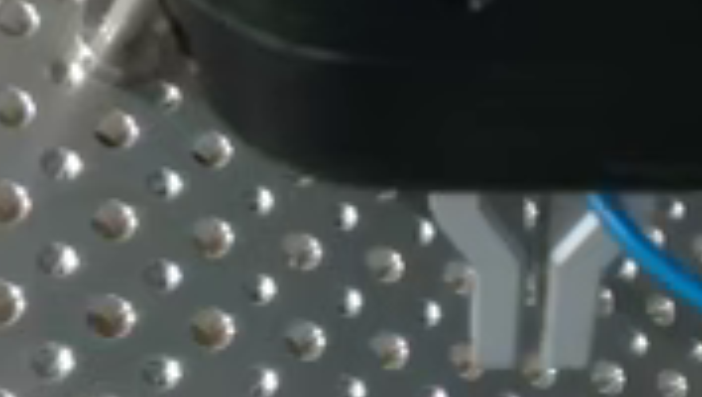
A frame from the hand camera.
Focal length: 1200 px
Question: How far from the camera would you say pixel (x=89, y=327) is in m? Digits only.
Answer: 0.228

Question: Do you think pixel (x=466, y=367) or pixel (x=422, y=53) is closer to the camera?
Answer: pixel (x=422, y=53)

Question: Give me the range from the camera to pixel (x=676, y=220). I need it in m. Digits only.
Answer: 0.315

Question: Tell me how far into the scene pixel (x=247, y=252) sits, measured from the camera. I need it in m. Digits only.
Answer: 0.250

